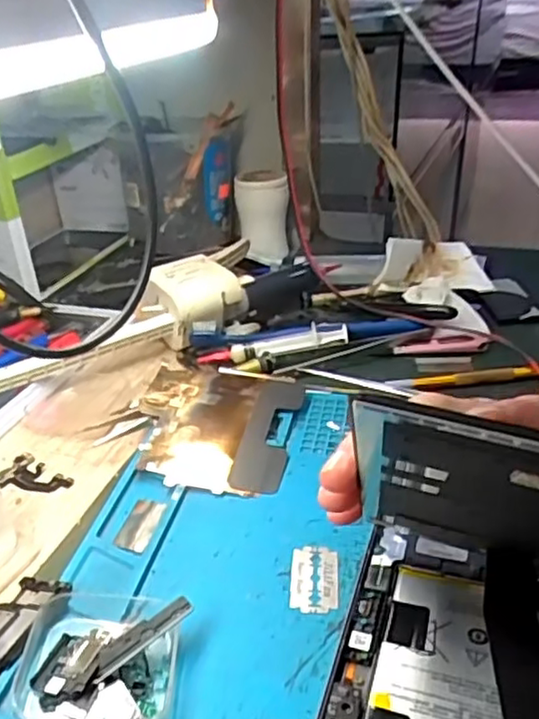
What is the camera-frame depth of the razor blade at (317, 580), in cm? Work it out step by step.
Edge pixels: (314, 546), (314, 614)
True size parallel to the image plane ≈ 3.3 cm
Apparent size = 614 − 546 = 68 px
Focal length ≈ 670 px
Depth = focal length × true size ÷ apparent size = 670 × 3.3 ÷ 68 = 32.5 cm
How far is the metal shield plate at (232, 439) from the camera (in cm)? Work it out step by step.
Edge pixels: (140, 403), (305, 403)
True size parallel to the image plane ≈ 10.5 cm
Apparent size = 305 − 140 = 165 px
Depth = focal length × true size ÷ apparent size = 670 × 10.5 ÷ 165 = 42.6 cm
